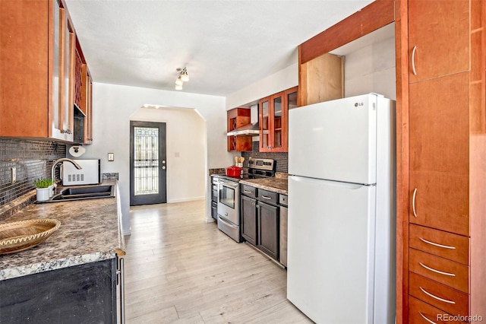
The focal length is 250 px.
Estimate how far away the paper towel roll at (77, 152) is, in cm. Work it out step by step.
Endpoints: (68, 151), (85, 151)
True span ≈ 24.5 cm
Span in pixels = 85 − 68 = 17 px
Distance from the camera = focal length × true span / span in pixels = 250 × 24.5 / 17 = 360.3 cm
